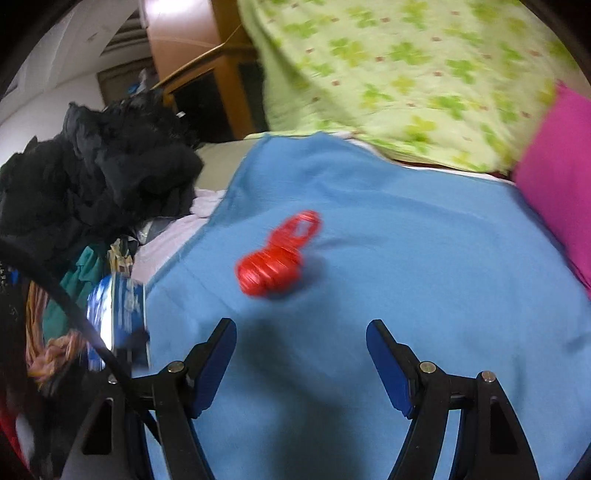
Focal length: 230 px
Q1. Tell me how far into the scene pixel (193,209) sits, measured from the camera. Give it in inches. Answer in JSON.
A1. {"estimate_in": 19.6}

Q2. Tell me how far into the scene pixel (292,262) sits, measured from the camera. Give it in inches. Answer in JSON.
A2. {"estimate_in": 9.4}

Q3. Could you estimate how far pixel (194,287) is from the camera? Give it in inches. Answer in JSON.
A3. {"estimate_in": 11.7}

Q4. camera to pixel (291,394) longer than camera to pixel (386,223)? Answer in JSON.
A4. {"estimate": false}

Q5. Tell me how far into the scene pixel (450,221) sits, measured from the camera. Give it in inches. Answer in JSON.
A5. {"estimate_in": 11.2}

